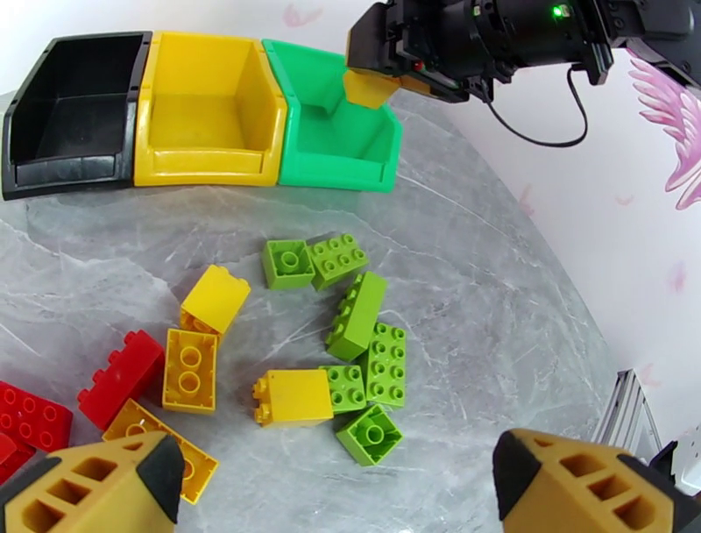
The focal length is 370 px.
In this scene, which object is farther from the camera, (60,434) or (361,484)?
(361,484)

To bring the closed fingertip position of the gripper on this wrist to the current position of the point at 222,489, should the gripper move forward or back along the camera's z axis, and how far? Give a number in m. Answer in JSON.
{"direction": "forward", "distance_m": 0.099}

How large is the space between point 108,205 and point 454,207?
38.6 cm

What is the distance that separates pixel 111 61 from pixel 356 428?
409 mm

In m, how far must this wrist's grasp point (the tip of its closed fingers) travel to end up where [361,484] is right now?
0.168

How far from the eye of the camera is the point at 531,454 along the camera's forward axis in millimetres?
71

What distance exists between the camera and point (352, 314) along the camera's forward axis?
10.23 inches

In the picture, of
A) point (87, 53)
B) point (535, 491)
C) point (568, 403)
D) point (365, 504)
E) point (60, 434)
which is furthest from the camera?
point (568, 403)

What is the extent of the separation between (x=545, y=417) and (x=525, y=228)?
0.294 meters

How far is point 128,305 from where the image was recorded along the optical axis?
22.3cm

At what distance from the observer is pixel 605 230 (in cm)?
48.8

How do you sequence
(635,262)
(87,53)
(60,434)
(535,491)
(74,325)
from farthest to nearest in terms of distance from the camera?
(635,262) → (87,53) → (74,325) → (60,434) → (535,491)

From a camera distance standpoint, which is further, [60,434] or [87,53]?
[87,53]

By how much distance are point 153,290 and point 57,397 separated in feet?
0.351

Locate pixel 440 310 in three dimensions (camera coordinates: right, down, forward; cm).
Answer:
(9.5, 3.4, 34.2)

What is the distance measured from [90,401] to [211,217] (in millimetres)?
178

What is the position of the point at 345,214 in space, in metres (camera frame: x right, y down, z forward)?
(0.005, -0.058, 0.354)

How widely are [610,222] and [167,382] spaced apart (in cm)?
63.7

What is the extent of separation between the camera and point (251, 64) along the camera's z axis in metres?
0.325

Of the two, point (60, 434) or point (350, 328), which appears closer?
point (60, 434)

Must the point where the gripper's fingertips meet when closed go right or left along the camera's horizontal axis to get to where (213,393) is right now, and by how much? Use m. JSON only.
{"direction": "left", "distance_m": 0.076}

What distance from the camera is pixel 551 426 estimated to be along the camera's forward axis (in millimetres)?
328

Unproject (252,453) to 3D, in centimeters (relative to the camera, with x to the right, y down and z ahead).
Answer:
(-5.6, 11.4, 21.0)

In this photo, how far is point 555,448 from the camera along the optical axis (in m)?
0.071

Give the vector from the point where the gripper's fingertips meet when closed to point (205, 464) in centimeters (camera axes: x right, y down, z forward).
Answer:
(-7.8, 5.9, 8.7)

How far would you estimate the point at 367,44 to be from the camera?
0.740ft

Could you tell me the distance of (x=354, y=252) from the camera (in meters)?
0.301
